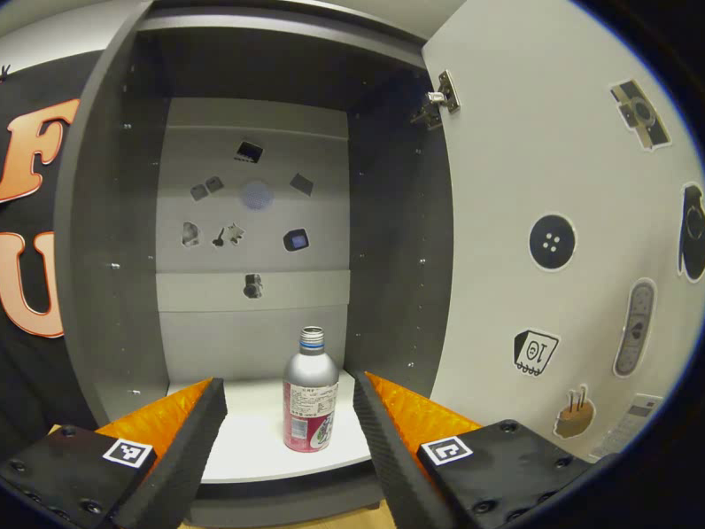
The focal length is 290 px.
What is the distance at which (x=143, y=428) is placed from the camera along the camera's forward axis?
0.237ft

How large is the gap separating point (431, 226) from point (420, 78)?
232mm

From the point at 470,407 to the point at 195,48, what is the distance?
575 millimetres

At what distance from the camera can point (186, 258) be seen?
40.9 centimetres

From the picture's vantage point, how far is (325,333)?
0.537 metres

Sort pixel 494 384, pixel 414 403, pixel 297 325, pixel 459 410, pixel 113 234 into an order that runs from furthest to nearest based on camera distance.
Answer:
pixel 297 325 > pixel 459 410 > pixel 494 384 > pixel 113 234 > pixel 414 403

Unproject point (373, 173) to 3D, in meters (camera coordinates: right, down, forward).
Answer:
(0.041, -0.175, 0.463)

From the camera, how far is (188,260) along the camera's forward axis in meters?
0.411

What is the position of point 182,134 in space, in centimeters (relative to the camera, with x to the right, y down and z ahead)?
(-29.3, -26.9, 38.8)

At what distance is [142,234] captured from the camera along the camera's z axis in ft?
0.988

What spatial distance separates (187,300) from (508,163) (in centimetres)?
49.7

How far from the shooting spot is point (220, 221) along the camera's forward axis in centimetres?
43.4

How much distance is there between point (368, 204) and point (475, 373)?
34.6 cm

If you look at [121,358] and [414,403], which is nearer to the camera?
[414,403]

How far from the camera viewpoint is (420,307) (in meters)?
0.366

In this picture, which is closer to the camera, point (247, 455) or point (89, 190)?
point (89, 190)

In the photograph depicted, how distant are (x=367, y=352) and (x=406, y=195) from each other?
0.305 meters

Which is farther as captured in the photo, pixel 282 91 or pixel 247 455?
pixel 282 91

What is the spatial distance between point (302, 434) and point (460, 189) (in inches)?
14.01

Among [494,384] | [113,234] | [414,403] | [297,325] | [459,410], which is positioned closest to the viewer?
[414,403]

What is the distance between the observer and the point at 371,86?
0.393 meters

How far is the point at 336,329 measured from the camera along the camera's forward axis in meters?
0.546

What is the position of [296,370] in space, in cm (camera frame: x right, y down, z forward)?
(-5.3, 12.7, 27.2)
